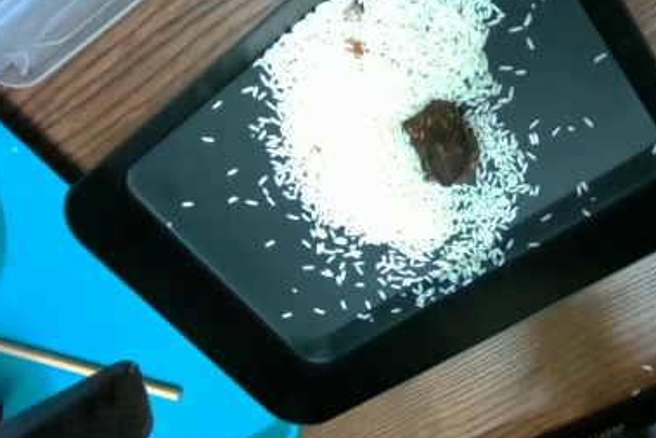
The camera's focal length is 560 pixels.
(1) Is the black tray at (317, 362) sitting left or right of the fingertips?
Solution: left
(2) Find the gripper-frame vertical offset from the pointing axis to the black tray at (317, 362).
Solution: 0.178 m down
